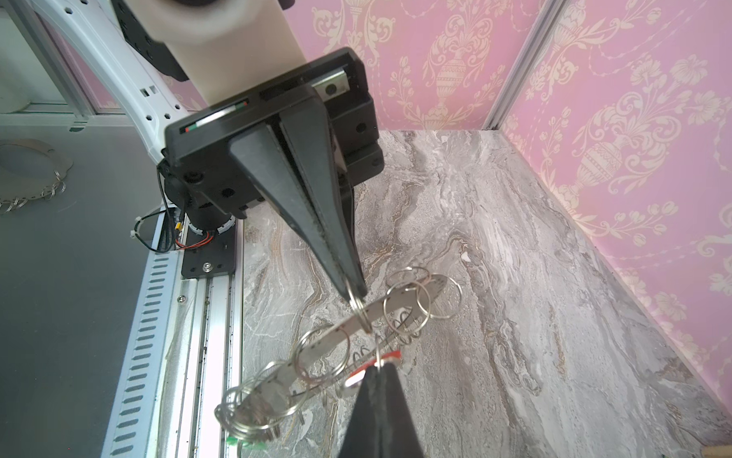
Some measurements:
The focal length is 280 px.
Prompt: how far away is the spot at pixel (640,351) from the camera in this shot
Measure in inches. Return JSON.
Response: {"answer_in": 18.2}

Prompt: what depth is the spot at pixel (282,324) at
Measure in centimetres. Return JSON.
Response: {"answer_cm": 40.5}

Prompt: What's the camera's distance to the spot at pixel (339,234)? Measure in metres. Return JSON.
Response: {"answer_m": 0.115}

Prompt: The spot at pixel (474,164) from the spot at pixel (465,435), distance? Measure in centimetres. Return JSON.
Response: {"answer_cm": 55.1}

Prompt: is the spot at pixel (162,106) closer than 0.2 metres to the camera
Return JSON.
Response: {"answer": false}

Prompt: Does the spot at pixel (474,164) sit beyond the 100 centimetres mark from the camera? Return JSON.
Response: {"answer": false}

